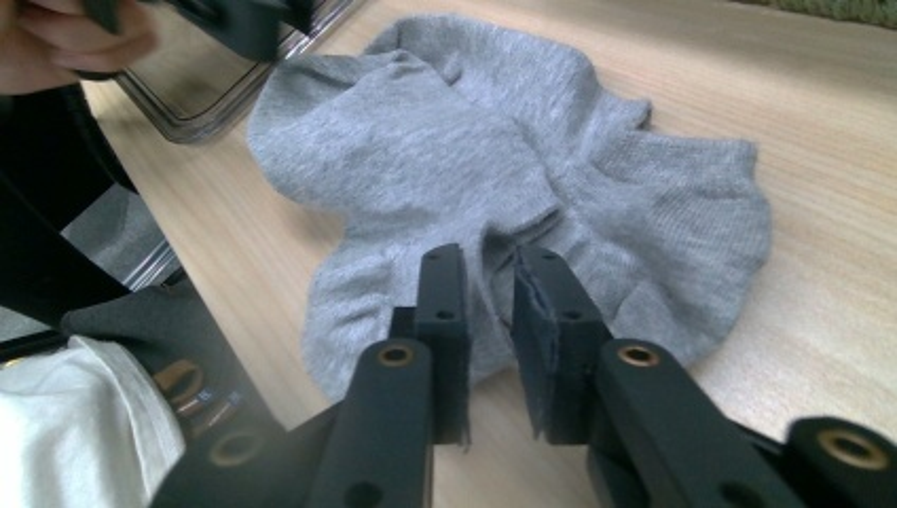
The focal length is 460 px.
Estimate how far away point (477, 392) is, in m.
0.111
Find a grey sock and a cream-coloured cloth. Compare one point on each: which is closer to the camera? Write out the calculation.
Grey sock: pixel (455, 136), depth ≈ 13.3 cm
Cream-coloured cloth: pixel (92, 439), depth ≈ 18.8 cm
Depths: 13.3 < 18.8
Answer: grey sock
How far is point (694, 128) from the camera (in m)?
0.136
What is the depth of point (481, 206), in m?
0.120
